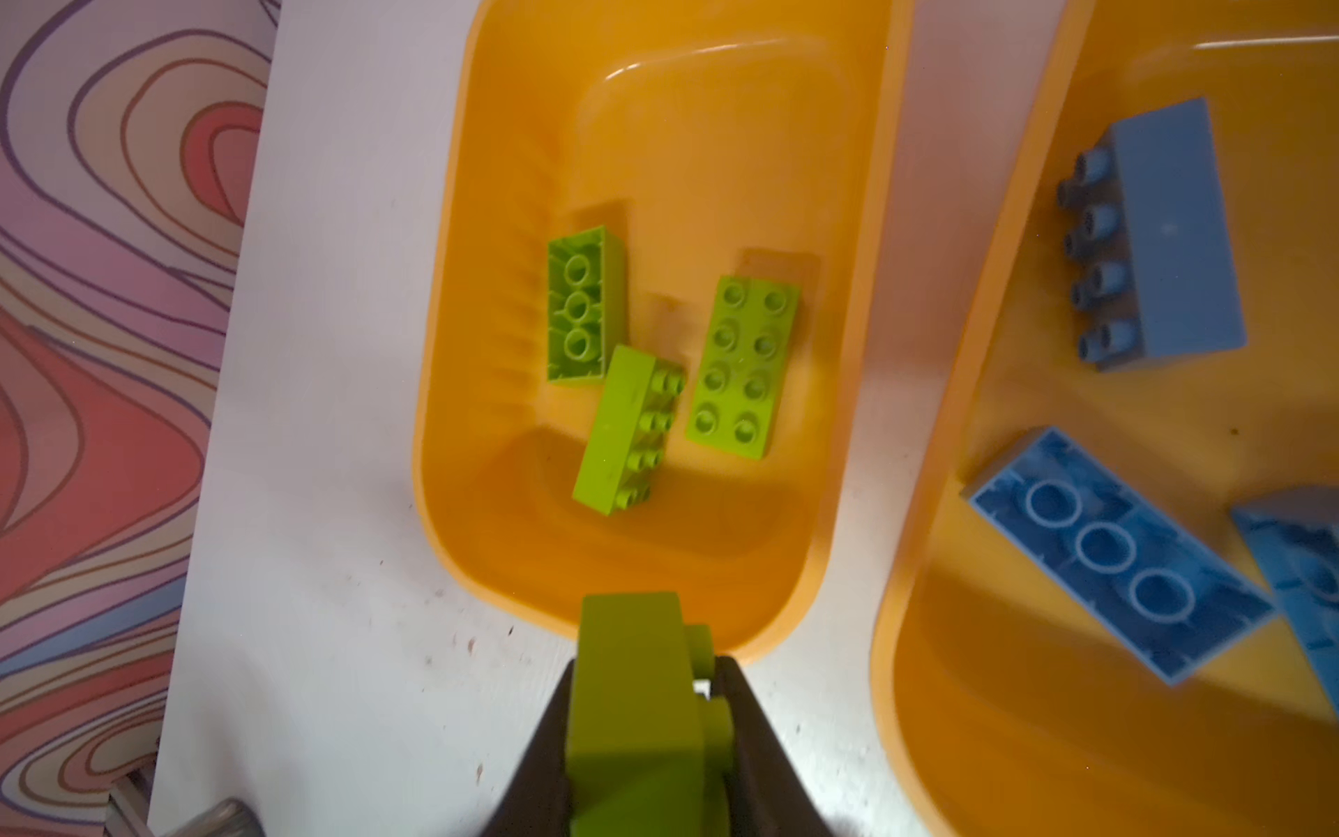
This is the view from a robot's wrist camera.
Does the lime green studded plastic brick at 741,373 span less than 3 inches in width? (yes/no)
Yes.

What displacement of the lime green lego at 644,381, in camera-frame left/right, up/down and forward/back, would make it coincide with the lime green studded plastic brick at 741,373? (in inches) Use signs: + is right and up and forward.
(1.5, 0.1, -0.1)

